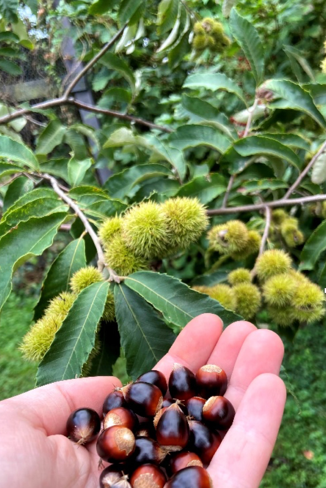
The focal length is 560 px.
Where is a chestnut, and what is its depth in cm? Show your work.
Location: (173, 428)
Opposite edges: (173, 403), (173, 450)
Apparent size = 450 - 403 = 47 px
Actual size ~ 2.8 cm
Depth = focal length * actual size / apparent size = 560 * 2.8 / 47 = 33.4 cm
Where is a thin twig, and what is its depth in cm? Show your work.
Location: (92, 63)
Opposite edges: (63, 97), (124, 25)
Apparent size = sqrt((124 - 63)**2 + (97 - 25)**2) = 94 px
Actual size ~ 9.6 cm
Depth = focal length * actual size / apparent size = 560 * 9.6 / 94 = 57.2 cm
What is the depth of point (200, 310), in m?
0.34
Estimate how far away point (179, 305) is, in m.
0.34
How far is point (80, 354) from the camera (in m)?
0.33
